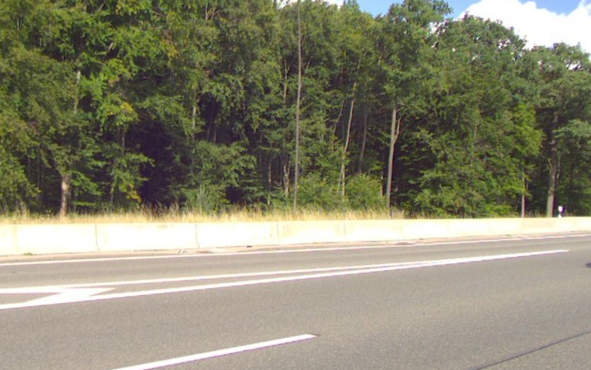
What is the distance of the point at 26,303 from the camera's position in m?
9.32

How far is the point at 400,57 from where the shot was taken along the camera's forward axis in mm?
70878

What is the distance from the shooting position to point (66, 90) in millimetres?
39037

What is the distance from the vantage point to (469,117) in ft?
272

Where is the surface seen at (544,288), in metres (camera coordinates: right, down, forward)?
(4.24, 1.76, 13.55)

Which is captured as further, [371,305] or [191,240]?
[191,240]

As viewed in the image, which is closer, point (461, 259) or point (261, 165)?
point (461, 259)

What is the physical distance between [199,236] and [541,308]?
11716 mm

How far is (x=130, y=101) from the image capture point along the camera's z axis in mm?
47886

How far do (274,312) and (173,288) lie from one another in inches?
105

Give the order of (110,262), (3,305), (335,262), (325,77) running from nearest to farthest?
1. (3,305)
2. (110,262)
3. (335,262)
4. (325,77)

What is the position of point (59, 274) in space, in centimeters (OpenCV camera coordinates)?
(-449, 167, 1293)

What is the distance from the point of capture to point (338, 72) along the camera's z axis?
76.8 m

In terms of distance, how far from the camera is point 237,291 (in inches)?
456

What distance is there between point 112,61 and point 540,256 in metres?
29.7

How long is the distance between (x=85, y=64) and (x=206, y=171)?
20017mm

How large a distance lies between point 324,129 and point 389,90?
1078cm

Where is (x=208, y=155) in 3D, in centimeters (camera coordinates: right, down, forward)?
(-729, -237, 5880)

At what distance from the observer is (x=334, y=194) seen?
6470cm

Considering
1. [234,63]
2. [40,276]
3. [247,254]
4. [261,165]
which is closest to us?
[40,276]

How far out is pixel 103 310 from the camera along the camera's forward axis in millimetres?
9043

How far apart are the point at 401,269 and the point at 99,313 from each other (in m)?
8.96
